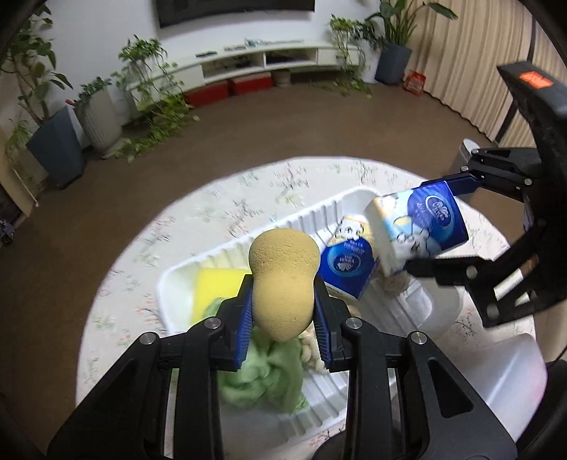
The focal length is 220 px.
How far is the white ribbed tray located at (428, 307) from the tan gourd-shaped sponge located at (284, 257), in mm? Digits only.

202

The tan gourd-shaped sponge or the white ribbed tray, which one's closer?

tan gourd-shaped sponge

Estimate the distance between the camera and the floral cloth located at (231, 206). In mm, please. Digits only.

275

From this photo, how wide is the tan gourd-shaped sponge, in mm? Digits only.

28

